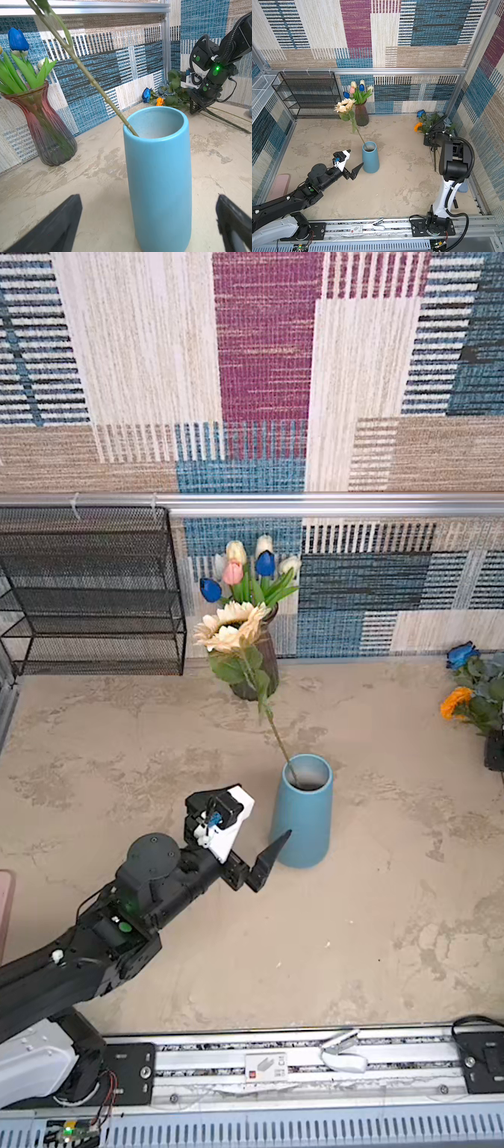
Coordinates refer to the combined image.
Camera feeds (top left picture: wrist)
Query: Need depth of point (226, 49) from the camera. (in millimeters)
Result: Approximately 309 millimeters.
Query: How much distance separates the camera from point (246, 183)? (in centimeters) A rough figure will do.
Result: Estimated at 28 centimeters.
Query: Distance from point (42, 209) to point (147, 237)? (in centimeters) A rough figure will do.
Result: Estimated: 27 centimeters.
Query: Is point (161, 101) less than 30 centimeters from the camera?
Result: no
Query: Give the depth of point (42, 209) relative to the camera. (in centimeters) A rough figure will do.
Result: Point (42, 209) sits about 36 centimeters away.
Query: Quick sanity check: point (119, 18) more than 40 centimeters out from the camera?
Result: yes
